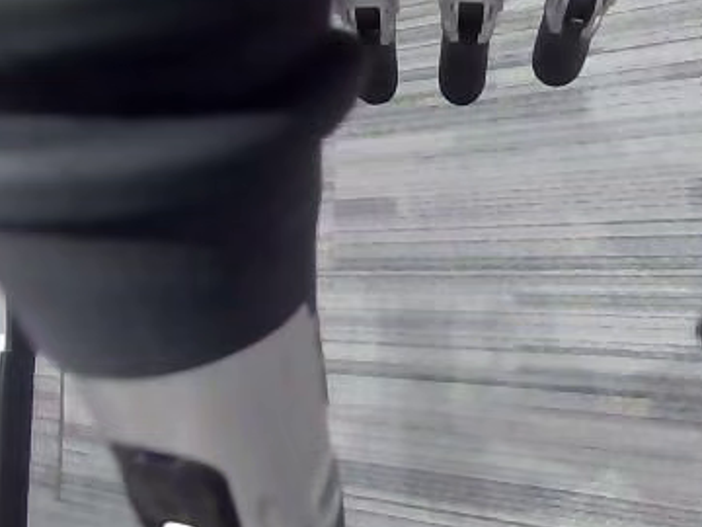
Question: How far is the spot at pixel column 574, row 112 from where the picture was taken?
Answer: Maybe 64.7 cm.

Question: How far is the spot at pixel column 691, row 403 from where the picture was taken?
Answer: Maybe 56.5 cm.

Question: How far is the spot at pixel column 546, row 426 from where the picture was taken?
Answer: Maybe 63.9 cm.

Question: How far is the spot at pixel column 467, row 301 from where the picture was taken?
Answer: Maybe 70.1 cm.

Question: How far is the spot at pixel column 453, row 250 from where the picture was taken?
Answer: Maybe 71.6 cm.

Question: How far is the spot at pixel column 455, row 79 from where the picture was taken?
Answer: Maybe 17.4 cm.

